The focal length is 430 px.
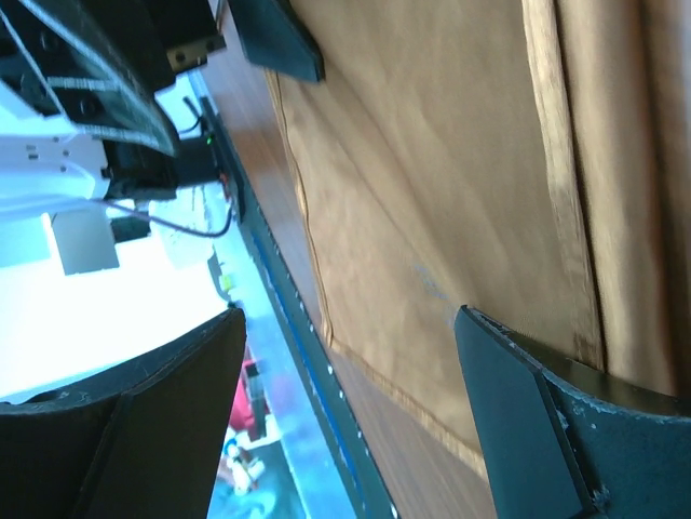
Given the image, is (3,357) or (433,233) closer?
(433,233)

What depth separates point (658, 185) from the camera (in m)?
0.082

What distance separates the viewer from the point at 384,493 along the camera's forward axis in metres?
0.302

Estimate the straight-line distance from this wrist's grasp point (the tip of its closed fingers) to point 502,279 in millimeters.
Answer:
53

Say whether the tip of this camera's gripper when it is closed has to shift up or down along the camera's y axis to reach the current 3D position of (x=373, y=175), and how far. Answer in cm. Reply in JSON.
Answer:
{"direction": "up", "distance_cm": 5.8}

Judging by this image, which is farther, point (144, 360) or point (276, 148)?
point (276, 148)

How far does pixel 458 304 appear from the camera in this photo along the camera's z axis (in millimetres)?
154

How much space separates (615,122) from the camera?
8.2 cm

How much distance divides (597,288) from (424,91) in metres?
0.082

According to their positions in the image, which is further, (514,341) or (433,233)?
(433,233)

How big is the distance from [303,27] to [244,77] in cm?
18.7

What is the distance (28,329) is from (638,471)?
9.647 feet

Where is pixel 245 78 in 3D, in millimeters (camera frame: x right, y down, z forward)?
(-94, -163, 366)

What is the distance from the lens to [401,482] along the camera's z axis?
0.891 feet

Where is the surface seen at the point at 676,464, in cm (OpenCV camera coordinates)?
(4.0, 2.5, 5.2)

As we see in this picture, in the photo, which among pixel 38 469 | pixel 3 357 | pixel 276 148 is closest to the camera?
pixel 38 469

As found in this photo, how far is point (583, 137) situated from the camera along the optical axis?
86 mm

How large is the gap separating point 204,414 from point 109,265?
1.375 m

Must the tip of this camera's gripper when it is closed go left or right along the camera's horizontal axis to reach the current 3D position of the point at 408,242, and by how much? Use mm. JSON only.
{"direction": "right", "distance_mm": 24}

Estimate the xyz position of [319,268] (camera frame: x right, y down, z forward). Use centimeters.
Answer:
(-2.5, 0.2, 30.3)

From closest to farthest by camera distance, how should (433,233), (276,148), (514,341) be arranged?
(514,341) < (433,233) < (276,148)

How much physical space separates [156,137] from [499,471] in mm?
175

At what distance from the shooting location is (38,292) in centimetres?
237.7

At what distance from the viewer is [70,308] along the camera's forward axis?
240.0cm

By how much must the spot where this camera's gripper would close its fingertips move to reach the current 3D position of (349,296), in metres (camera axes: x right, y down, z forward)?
(-0.002, 0.001, 0.112)

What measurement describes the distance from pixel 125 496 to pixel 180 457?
0.071 feet

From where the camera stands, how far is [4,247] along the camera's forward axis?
93.51 inches
